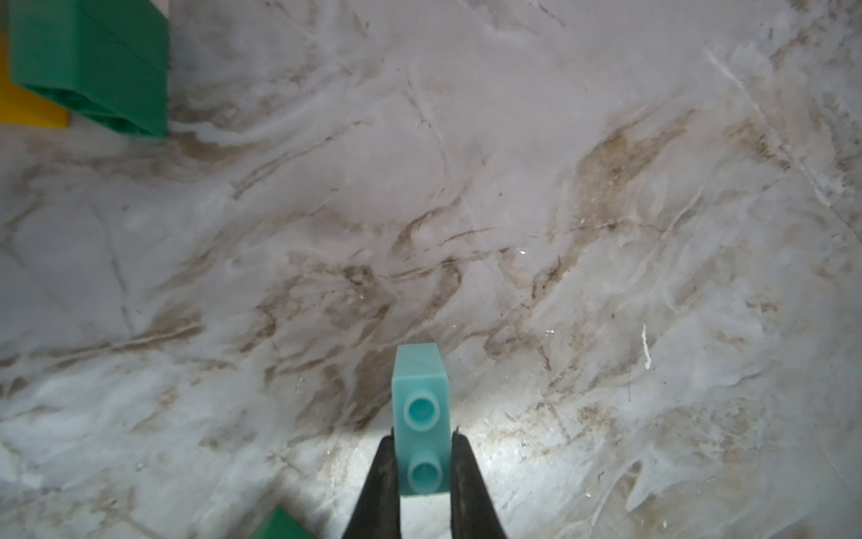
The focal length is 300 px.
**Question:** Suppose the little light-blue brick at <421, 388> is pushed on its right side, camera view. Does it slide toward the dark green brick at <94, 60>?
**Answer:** yes

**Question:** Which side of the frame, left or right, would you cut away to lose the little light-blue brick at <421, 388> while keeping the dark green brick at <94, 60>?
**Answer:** right

